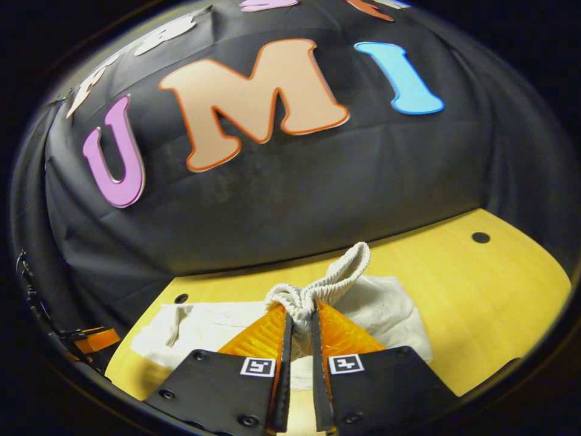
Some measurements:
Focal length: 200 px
- How far is point (412, 251) from where the picture was taken?
- Estimated at 0.37 metres.
- Range to point (306, 90)?
- Roughly 0.29 metres.
- Q: distance between point (306, 90) and point (276, 232)?
- Estimated: 0.34 metres.
- What is the true 3D distance from point (412, 251) to point (335, 91)?
- 0.42 metres or so.
- Range to point (410, 213)?
- Around 0.39 metres.
- Find the distance between point (210, 202) and the camera.
- I'd say 0.38 metres.
- What's the camera depth reading for point (335, 91)?
- 0.29 metres.
- From where this photo was taken, how far away is point (276, 232)?
- 0.42 metres from the camera.
